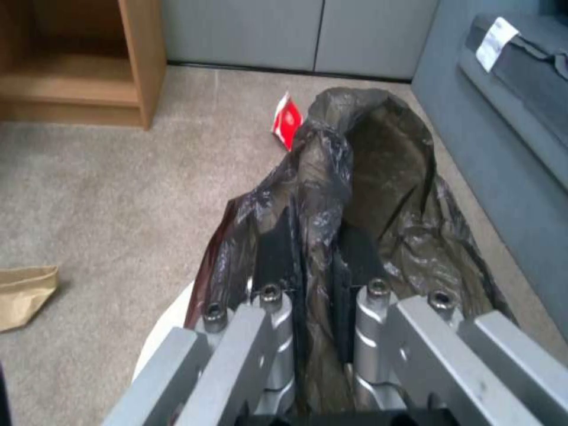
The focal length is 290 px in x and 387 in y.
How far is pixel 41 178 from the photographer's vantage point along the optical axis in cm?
69.4

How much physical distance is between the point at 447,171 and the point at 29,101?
121.6cm

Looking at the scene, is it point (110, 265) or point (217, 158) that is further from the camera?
point (217, 158)

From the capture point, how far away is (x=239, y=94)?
3.358ft

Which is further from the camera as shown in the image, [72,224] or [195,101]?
[195,101]

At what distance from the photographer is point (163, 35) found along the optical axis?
985mm

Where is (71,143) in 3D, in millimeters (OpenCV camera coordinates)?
(-569, -148, 776)

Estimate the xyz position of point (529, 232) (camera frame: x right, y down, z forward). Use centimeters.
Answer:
(60.1, 2.8, 70.0)

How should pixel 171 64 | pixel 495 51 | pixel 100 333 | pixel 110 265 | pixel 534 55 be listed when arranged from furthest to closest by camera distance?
pixel 171 64 > pixel 495 51 > pixel 534 55 > pixel 110 265 > pixel 100 333

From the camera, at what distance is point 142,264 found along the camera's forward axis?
609mm

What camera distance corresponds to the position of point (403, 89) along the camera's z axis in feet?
3.92

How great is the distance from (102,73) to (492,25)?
111.9cm

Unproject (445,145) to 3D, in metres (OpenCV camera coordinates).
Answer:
(0.555, -0.181, 0.985)

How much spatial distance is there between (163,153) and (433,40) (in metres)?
0.97

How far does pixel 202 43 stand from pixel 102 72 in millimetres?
343

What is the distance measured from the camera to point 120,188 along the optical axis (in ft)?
2.35

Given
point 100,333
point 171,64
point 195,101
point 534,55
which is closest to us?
point 100,333

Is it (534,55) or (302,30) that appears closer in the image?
(534,55)

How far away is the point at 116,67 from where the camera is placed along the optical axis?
0.88 metres

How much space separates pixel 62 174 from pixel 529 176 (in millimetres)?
1140

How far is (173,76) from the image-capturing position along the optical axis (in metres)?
1.02

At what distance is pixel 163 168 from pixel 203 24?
0.47 meters

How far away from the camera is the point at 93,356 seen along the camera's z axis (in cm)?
50.0
